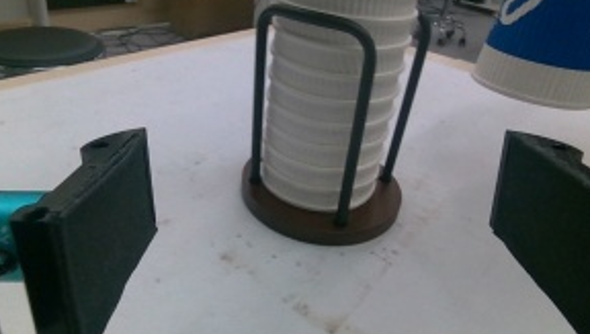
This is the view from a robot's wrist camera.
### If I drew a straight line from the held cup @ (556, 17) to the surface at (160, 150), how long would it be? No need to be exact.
27 cm.

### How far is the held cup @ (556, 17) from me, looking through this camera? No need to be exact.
25 cm.

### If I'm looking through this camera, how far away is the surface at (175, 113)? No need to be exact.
39 cm.

